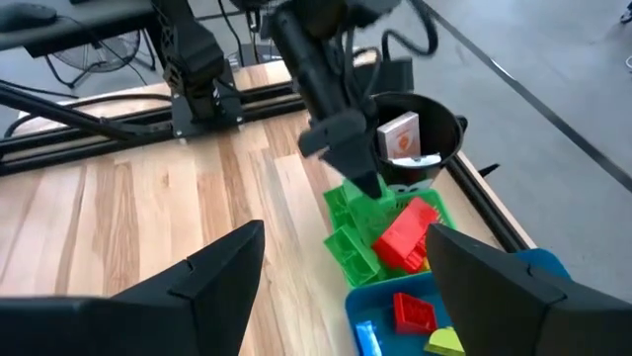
Query: What is the Euclidean distance from the gripper fingertips to the black cup at pixel 426,126, in cm?
Result: 42.2 centimeters
Query: Could you tell me how far to the left or right the card pack at pixel 401,133 is from the fingers, in cm?
Result: right 11.7 centimeters
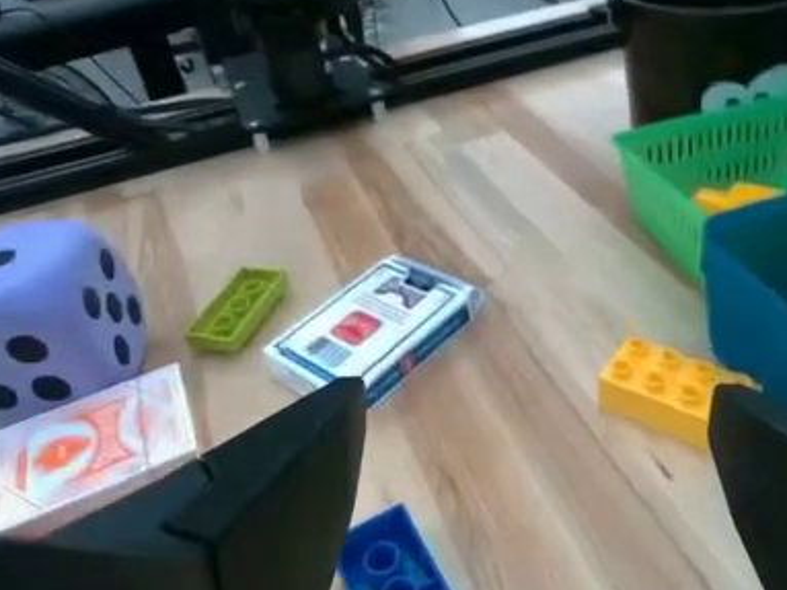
Query: What is the Euclidean distance from the gripper fingertips to the blue brick, in cm?
Result: 15.6 centimeters
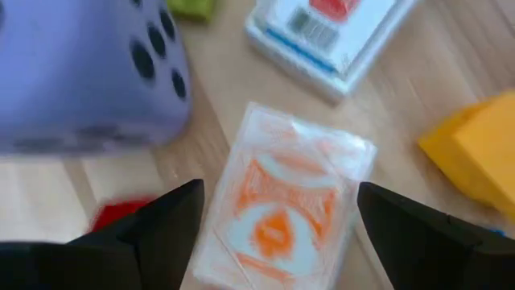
Query: What is the Euclidean distance from the gripper fingertips to the orange design, in cm?
Result: 2.2 centimeters
